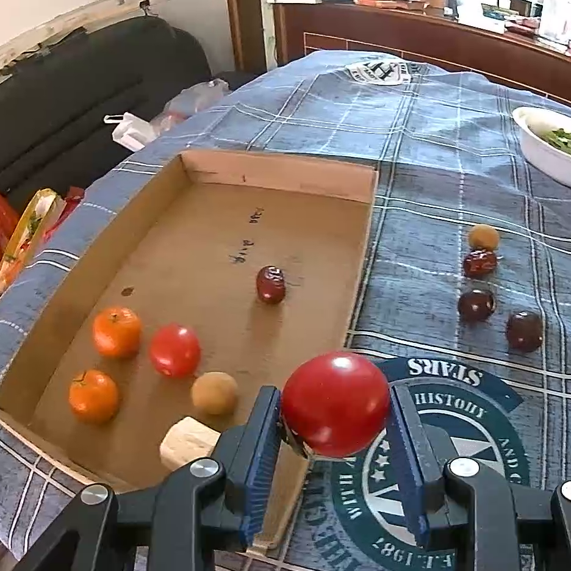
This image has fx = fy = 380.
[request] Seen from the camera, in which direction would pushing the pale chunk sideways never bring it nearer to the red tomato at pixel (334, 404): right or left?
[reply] Left.
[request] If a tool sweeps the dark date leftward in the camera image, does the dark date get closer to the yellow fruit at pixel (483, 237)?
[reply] No.
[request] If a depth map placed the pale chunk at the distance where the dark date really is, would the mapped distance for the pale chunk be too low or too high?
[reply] Too high.
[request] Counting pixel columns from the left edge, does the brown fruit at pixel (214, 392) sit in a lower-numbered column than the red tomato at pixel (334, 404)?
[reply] Yes.
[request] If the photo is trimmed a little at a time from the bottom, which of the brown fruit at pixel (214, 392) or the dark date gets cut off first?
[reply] The brown fruit.
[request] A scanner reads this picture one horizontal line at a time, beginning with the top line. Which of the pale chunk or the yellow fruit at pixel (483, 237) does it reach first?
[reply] The yellow fruit.
